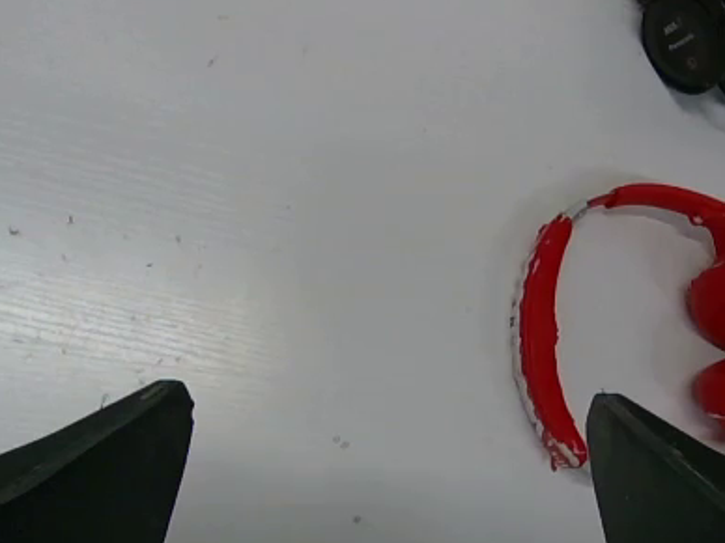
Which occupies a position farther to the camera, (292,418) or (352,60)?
(352,60)

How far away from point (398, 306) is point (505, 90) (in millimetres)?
146

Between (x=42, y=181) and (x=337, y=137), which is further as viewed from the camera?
(x=337, y=137)

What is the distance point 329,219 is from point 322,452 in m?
0.12

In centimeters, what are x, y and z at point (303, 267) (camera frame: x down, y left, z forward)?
(-0.2, 3.0, 38.9)

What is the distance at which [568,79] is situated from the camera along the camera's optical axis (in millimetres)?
444

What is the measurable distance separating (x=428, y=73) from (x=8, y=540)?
1.233 feet

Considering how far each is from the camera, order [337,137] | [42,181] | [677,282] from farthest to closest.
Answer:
[677,282]
[337,137]
[42,181]

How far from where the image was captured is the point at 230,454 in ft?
1.20

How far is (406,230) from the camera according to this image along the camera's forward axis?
40.5cm

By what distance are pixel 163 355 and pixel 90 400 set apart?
0.04 metres

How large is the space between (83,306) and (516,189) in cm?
24.0

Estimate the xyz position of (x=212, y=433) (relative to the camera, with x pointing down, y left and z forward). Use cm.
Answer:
(8.1, 7.4, 36.5)

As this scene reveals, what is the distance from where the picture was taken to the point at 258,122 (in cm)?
39.9

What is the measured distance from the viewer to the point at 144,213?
0.38 m

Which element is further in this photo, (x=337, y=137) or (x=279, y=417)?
(x=337, y=137)

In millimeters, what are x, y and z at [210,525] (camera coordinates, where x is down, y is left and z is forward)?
(124, 74, 357)

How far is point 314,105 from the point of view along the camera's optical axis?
1.335 feet

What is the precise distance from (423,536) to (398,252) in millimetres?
152

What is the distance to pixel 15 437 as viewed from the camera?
13.66 inches

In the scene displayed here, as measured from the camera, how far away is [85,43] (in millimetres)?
387

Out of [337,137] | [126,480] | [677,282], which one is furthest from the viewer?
[677,282]

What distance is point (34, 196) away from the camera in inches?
14.50
